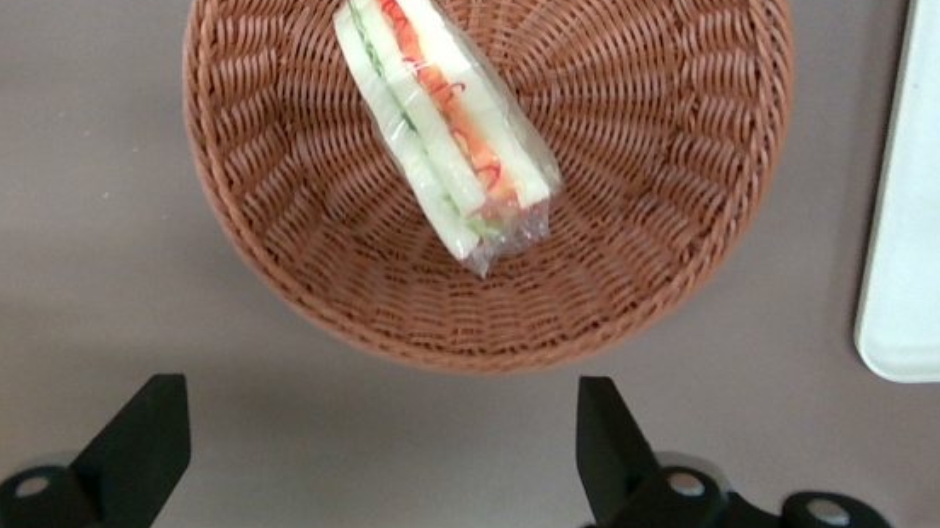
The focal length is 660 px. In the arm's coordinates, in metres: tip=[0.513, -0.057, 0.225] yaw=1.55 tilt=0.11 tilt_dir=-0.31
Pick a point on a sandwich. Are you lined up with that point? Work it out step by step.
Sandwich: pixel (443, 111)
Spot straight below the gripper: (426, 158)
Error right in the image ~ 0.012 m
Error up in the image ~ 0.045 m
Image right, in the arm's axes = (cos(yaw), sin(yaw)) = (cos(1.55), sin(1.55)) = (0.021, 1.000)
Image up, in the arm's axes = (-sin(yaw), cos(yaw)) = (-1.000, 0.021)
Move = error right * image right + error up * image up = 0.012 * (0.021, 1.000) + 0.045 * (-1.000, 0.021) = (-0.045, 0.013) m
Target = tip + move = (0.513, -0.057) + (-0.045, 0.013) = (0.468, -0.044) m
Distance to move = sqrt((-0.045)**2 + 0.013**2) = 0.047 m
Lined up (within 0.02 m)? 0.047 >= 0.02, so no
